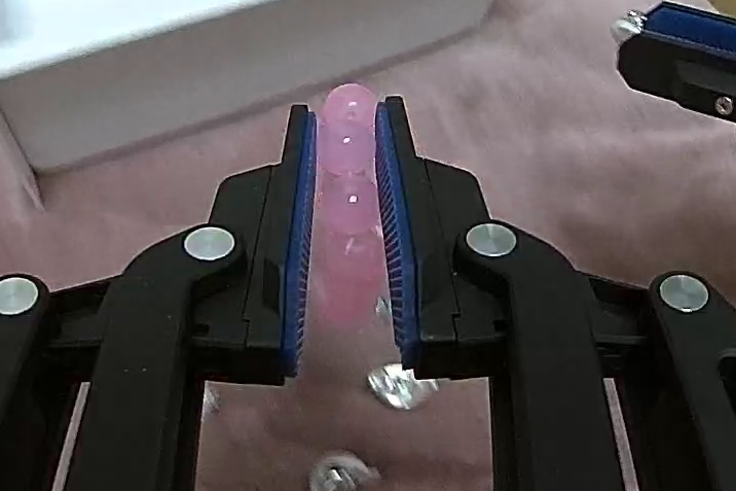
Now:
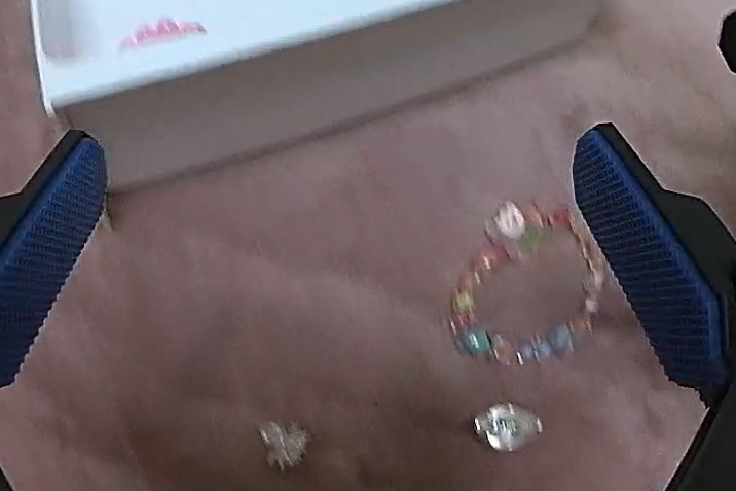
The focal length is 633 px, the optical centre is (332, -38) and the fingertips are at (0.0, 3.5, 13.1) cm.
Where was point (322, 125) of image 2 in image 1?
[232, 108]
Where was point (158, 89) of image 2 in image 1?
[69, 67]
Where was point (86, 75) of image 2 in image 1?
[3, 57]
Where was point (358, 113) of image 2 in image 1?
[266, 97]
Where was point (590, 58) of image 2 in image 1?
[490, 42]
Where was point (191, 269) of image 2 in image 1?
[110, 240]
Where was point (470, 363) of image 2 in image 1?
[366, 324]
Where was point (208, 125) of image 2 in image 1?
[120, 105]
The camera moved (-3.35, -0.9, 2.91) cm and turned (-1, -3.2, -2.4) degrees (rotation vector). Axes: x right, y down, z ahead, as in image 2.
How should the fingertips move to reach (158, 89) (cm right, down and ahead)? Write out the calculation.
Same point in image 1: (69, 67)
Lens distortion: too large to triangulate
Depth by eye ≈ 21.7 cm
Right of the camera ≈ -6.2 cm
Down from the camera ≈ 4.5 cm
From the fingertips = (right, down, depth) - fingertips = (-6.2, 4.5, 21.7) - (0.0, 3.5, 13.1) = (-6.2, 1.0, 8.6) cm
Between the fingers? no
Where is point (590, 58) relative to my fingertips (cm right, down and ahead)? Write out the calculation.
Same point in image 1: (490, 42)
Lens distortion: too large to triangulate
Depth by eye ≈ 33.9 cm
Right of the camera ≈ 14.8 cm
Down from the camera ≈ 5.5 cm
From the fingertips = (right, down, depth) - fingertips = (14.8, 5.5, 33.9) - (0.0, 3.5, 13.1) = (14.8, 2.0, 20.8) cm
Between the fingers? no
